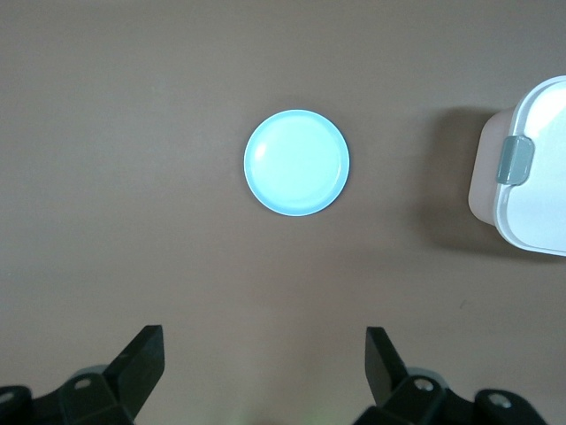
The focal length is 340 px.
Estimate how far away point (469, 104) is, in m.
0.600
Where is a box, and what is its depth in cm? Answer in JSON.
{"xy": [531, 176], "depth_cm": 46.3}
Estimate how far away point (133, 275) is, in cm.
66.3
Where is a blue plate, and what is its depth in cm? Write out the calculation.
Position in the image: (296, 163)
Opposite edges: (243, 163), (349, 163)
Size in the image = 349 - 243 = 106 px
Actual size ≈ 18.9 cm
Depth = focal length * actual size / size in the image = 340 * 18.9 / 106 = 60.6 cm
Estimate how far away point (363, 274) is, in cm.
64.7
